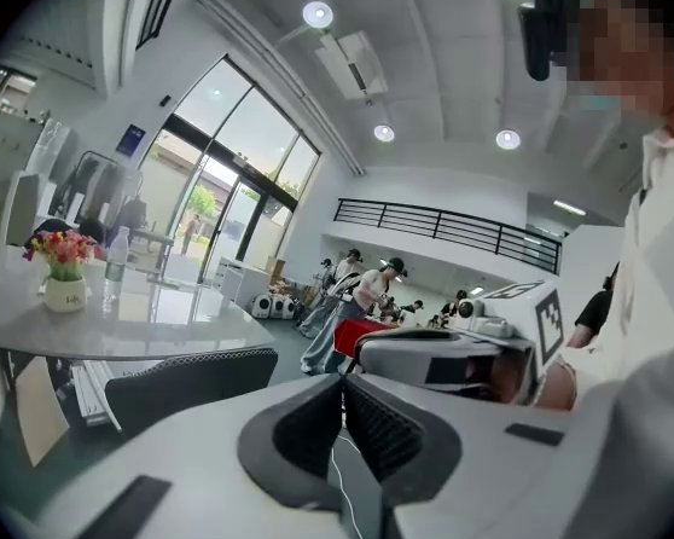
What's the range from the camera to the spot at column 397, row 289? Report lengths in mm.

6811 millimetres or so.

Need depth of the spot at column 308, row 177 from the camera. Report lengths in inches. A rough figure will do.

The depth is 197 inches.

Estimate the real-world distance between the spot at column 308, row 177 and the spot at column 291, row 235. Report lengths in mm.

approx 1832 millimetres

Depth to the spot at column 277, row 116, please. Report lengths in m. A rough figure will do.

Approximately 3.64 metres.

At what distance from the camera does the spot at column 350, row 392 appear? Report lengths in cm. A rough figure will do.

I'd estimate 9 centimetres.

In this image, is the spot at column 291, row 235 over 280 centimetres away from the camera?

Yes.

